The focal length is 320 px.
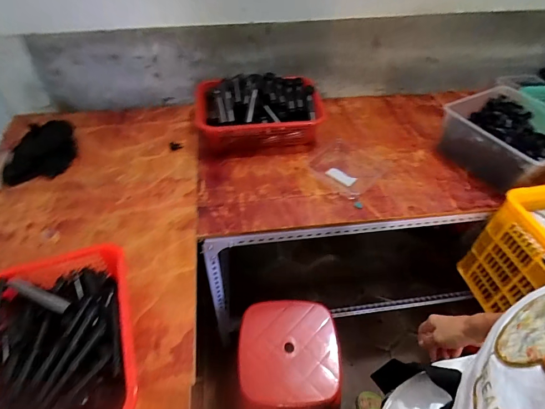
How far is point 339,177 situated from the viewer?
90.5 cm

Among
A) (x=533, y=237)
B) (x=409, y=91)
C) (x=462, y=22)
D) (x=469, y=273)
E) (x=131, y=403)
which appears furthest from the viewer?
(x=409, y=91)

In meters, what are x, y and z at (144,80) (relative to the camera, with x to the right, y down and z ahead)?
(-0.439, -0.424, 1.092)

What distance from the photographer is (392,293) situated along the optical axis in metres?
1.448

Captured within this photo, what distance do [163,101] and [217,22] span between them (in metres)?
0.330

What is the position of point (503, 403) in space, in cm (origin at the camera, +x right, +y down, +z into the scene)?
(14.4, 12.4, 19.9)

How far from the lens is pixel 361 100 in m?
1.153

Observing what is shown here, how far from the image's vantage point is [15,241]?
2.446 ft

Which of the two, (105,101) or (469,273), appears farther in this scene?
(105,101)

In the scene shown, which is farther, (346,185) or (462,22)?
(462,22)

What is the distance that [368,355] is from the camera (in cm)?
121.7

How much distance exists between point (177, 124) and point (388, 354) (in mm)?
1146

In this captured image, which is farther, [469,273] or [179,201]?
[469,273]

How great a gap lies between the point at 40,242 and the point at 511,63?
62.13 inches

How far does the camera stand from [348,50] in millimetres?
1065

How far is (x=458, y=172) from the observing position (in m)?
0.918

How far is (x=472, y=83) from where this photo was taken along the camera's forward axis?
1.191m

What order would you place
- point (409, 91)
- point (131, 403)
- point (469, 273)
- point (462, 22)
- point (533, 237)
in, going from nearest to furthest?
point (131, 403) → point (533, 237) → point (469, 273) → point (462, 22) → point (409, 91)

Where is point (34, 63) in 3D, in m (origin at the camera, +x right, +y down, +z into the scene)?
(-0.738, -0.437, 0.989)

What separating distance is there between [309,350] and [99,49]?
107.7 centimetres

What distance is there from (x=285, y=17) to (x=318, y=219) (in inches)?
24.39

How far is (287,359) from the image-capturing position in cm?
82.0

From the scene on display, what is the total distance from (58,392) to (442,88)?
1.388 metres
